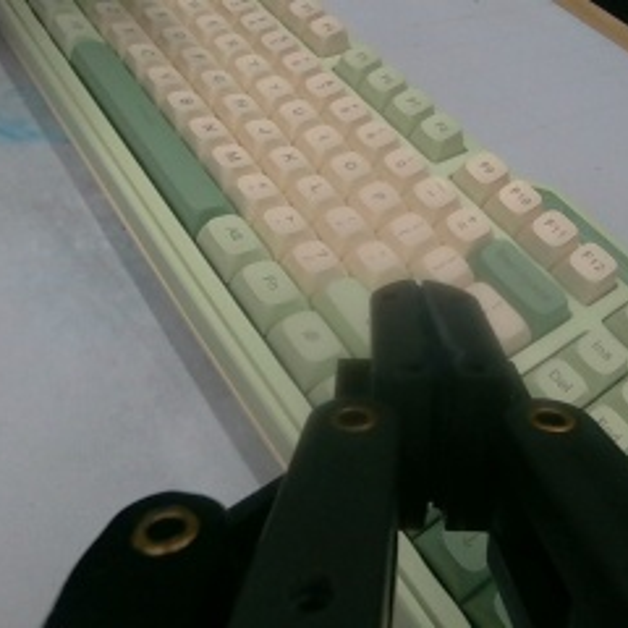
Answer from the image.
Query: Compared with the green key at 503,268, which side edge of the frame is the green space bar farther from, right or left?
Result: Right.
Query: If a wiper moved rightward across the whole photo, which would it pass later, the green key at 503,268 or the green space bar?
Result: The green key.
